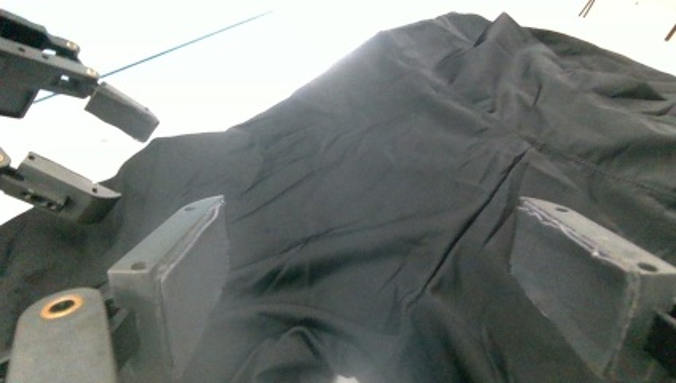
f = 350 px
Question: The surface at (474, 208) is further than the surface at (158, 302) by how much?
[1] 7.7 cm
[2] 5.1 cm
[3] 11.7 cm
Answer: 3

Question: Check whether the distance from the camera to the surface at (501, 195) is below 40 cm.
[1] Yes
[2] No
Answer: 1

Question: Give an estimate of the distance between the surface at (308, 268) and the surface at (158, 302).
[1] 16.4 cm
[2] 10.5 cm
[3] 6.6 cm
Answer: 2

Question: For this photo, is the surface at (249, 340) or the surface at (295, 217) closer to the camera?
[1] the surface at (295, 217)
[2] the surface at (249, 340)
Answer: 2

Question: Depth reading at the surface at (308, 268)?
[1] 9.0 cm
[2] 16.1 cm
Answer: 2

